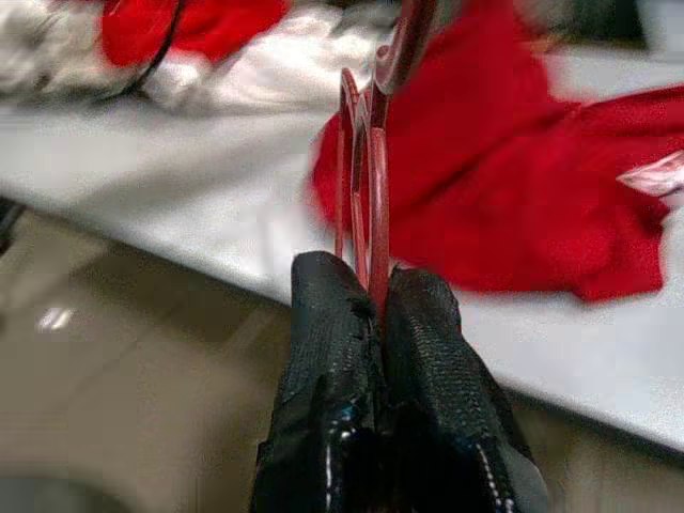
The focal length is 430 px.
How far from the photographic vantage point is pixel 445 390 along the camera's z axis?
5.8 cm

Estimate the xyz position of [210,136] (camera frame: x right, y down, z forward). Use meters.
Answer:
(-0.127, -0.119, 0.427)

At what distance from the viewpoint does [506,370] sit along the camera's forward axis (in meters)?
0.200

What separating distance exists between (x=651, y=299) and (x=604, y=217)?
0.055 meters

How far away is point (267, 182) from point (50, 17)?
39.1cm

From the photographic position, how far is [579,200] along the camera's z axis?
10.38 inches

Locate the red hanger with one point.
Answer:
(370, 160)

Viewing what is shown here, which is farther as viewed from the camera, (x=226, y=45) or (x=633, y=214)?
(x=226, y=45)

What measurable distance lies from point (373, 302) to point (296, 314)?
0.54 inches

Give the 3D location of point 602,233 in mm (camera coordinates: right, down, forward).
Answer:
(153, -13, 245)

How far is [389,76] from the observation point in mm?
73

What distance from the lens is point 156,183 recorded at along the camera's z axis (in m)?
0.357

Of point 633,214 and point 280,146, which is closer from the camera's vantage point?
point 633,214

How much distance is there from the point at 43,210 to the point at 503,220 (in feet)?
1.100

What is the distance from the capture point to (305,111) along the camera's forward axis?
47.5 centimetres

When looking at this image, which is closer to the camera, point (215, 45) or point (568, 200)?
point (568, 200)

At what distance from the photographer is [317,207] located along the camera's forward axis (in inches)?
12.04

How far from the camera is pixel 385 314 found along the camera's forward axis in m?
0.080
